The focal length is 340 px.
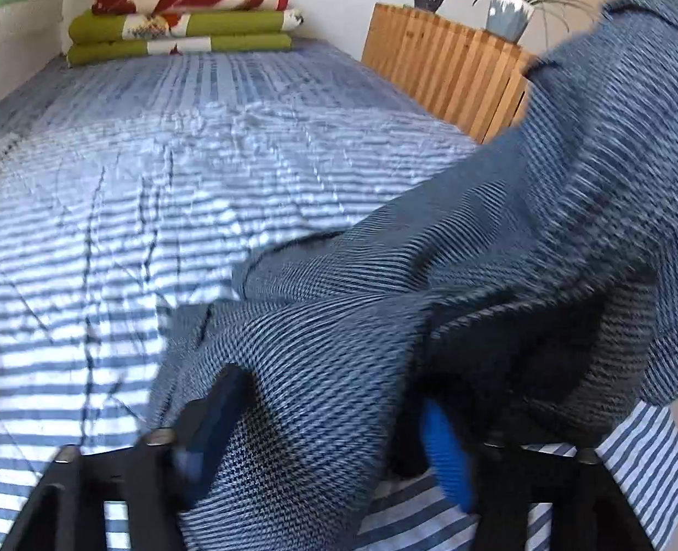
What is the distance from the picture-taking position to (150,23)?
711mm

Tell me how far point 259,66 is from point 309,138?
1.502 ft

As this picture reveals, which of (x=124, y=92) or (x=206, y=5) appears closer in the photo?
(x=124, y=92)

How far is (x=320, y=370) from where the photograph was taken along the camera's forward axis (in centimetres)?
10.3

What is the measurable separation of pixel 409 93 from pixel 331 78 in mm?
193

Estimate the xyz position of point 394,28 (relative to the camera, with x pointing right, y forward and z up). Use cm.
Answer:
(15.0, 70.9, 64.4)

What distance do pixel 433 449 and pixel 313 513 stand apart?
0.049m

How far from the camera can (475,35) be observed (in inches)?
20.63

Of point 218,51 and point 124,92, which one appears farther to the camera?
point 218,51

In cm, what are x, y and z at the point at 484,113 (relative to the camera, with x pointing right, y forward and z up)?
(29.1, 57.6, 32.2)

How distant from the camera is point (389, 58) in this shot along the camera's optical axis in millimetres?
763

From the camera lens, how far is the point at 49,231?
10.02 inches

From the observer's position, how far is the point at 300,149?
16.91 inches

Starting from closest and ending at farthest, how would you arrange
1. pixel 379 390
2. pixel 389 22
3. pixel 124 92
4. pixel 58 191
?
1. pixel 379 390
2. pixel 58 191
3. pixel 124 92
4. pixel 389 22

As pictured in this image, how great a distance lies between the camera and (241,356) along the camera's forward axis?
0.113 meters

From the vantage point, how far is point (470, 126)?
618mm

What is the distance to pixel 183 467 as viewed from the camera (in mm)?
64

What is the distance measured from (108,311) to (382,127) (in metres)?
0.499

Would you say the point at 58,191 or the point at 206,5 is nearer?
the point at 58,191

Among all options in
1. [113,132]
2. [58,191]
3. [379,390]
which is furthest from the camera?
[113,132]

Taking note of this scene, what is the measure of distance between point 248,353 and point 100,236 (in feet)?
0.840

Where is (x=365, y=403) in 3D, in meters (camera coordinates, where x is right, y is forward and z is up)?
(0.008, 0.095, -0.038)

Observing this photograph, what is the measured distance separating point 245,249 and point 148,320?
0.341 feet
